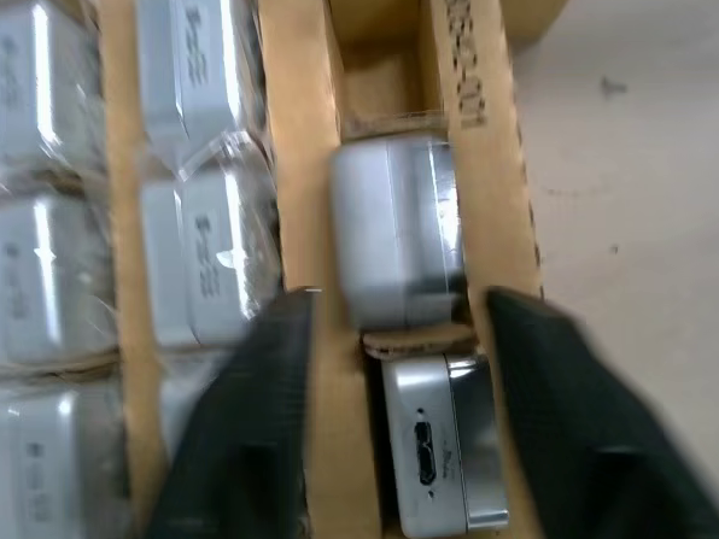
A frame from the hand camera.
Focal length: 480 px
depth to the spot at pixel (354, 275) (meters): 0.103
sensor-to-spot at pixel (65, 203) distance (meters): 0.110
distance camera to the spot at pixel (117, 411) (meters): 0.109
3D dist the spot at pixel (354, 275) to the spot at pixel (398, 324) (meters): 0.015
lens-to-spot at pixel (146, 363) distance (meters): 0.109
